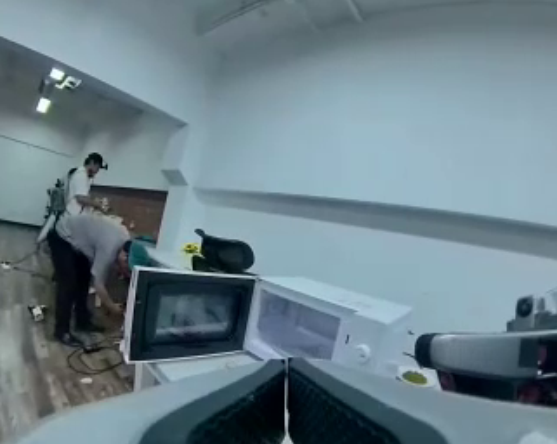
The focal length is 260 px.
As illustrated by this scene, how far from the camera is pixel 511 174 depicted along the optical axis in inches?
45.00

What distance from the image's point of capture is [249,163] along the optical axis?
7.547 feet

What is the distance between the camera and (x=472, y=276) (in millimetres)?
1269

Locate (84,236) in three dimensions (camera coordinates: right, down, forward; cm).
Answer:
(-154.8, 10.6, 183.4)

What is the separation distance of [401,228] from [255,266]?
1212 millimetres

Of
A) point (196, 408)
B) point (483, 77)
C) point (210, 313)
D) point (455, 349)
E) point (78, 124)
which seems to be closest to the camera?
point (196, 408)

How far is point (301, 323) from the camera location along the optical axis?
97.8 centimetres

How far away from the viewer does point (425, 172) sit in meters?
1.432

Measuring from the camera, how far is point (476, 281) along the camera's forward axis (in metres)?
1.253

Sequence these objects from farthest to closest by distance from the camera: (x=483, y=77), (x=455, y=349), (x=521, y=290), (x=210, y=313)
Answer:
(x=483, y=77) > (x=521, y=290) > (x=210, y=313) > (x=455, y=349)

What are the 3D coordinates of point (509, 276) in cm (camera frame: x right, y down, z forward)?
(128.4, 29.6, 115.0)

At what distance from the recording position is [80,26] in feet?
5.310

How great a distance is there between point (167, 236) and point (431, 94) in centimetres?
279.7

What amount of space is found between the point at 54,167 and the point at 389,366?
5.534 m

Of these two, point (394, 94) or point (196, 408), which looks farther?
point (394, 94)

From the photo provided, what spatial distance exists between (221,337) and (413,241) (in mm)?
1288

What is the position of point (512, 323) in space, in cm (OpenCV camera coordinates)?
(21.8, 9.4, 18.4)

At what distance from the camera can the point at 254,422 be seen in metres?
0.076

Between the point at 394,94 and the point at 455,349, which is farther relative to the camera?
the point at 394,94

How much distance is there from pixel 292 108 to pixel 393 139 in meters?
0.925

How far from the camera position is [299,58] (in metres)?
2.177

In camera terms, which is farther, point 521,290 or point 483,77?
point 483,77

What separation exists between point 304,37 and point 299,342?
2.549m
